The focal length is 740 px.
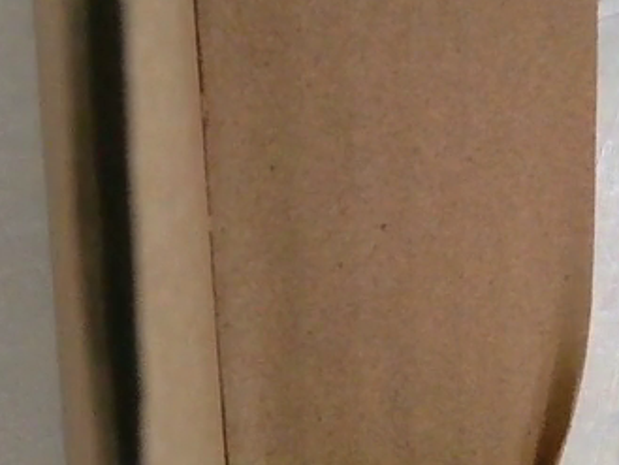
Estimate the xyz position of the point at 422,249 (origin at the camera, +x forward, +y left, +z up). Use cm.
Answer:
(7.2, -1.1, -0.2)

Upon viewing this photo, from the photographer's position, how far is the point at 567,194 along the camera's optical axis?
7.7 centimetres

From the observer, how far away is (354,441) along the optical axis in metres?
0.07

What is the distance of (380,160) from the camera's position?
7.0 cm

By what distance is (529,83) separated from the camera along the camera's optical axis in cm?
7.4

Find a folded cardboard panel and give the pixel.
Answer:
(384, 189)

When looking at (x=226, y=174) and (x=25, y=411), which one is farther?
(x=25, y=411)

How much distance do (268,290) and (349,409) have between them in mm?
15

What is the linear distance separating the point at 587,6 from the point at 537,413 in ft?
0.14

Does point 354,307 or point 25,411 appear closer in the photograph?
point 354,307

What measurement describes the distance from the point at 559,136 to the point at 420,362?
28 mm

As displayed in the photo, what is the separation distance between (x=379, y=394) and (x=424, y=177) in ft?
0.07

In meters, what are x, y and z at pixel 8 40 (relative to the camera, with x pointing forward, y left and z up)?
(0.208, 0.081, 0.052)

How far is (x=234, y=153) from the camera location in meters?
0.07

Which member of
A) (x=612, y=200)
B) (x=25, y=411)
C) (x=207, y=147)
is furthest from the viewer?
(x=612, y=200)

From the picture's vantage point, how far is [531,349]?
0.253 feet

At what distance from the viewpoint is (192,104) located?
0.211ft

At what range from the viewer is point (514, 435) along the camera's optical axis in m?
0.08
